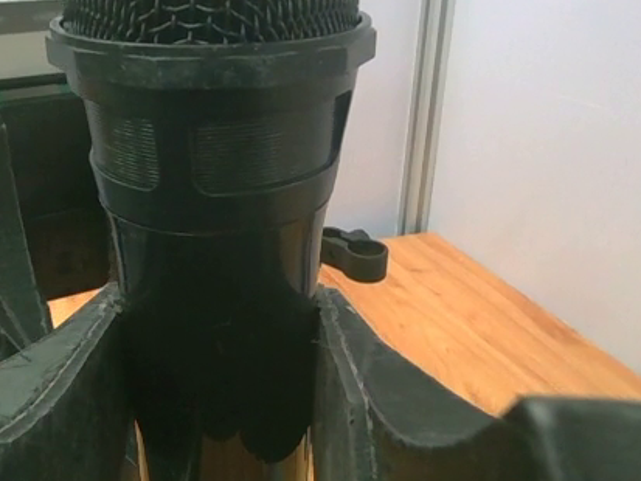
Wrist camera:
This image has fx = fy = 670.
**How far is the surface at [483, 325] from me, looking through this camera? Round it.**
Somewhere near 0.75 m.

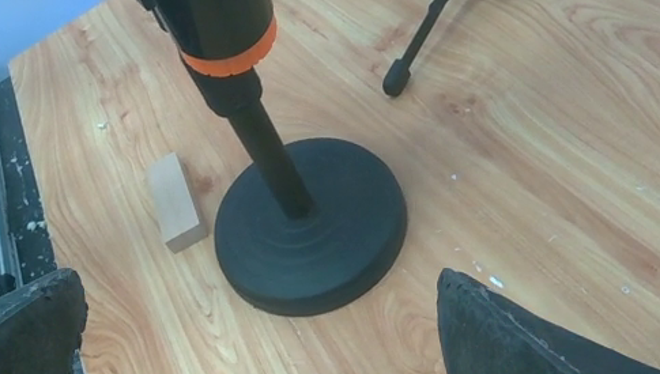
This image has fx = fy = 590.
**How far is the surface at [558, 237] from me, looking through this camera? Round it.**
Somewhere near 0.29 m.

